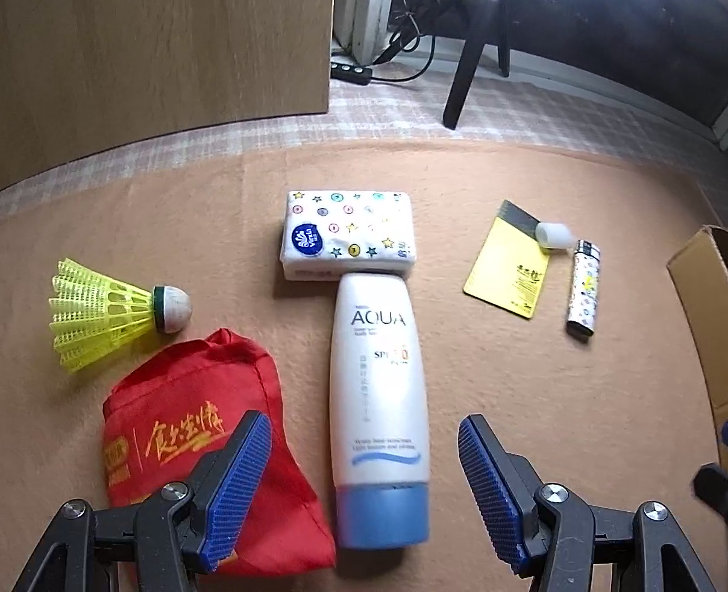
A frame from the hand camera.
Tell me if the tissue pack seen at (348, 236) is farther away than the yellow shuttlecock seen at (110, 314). Yes.
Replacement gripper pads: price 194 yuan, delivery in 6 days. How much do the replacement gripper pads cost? 194 yuan
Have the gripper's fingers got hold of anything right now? No, nothing is gripped
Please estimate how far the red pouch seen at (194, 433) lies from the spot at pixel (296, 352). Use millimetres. 96 millimetres.
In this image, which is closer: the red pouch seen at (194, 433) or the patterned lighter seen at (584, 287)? The red pouch.
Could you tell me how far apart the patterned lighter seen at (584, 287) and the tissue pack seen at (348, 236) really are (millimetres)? 190 millimetres.
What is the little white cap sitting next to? The white cap is between the yellow and black packet and the patterned lighter.
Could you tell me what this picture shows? It shows black and blue gripper fingers above a brown surface with a shuttlecock, a red pouch, a tissue pack, a sunscreen bottle, a yellow packet, a white cap and a lighter.
